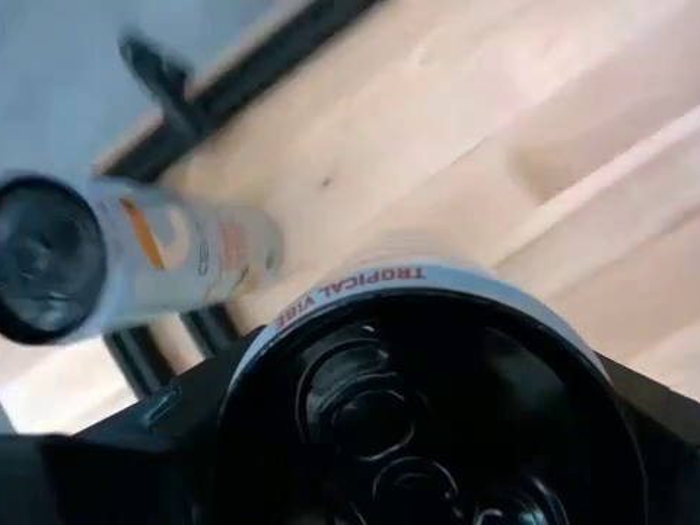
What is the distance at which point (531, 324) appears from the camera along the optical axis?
2.84 inches

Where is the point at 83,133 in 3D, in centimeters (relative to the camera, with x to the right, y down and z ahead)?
(-60.9, -29.5, 106.0)

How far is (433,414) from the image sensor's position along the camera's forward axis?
7.3 cm

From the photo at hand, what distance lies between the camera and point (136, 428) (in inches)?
2.42

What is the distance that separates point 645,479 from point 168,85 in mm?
277

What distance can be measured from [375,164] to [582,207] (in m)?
0.115

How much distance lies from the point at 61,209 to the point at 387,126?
18.4cm

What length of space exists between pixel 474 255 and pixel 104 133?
1049mm

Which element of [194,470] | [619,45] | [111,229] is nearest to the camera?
[194,470]

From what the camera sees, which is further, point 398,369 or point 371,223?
point 371,223

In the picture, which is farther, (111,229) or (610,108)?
(610,108)

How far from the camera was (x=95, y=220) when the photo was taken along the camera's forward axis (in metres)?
0.133

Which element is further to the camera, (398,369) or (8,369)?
(8,369)

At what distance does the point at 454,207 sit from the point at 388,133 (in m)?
0.057

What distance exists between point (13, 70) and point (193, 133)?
1.140m

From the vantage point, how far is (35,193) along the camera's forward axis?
0.454ft

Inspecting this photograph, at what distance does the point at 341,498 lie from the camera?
7.5cm

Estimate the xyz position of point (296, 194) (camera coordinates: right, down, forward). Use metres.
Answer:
(-0.032, -0.041, 0.285)

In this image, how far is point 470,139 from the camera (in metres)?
0.265

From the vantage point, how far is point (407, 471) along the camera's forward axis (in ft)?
0.240

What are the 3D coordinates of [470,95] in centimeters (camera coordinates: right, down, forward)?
(6.6, -9.2, 26.3)

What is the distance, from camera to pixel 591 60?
251mm

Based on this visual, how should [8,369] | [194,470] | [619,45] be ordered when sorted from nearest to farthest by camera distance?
[194,470]
[619,45]
[8,369]
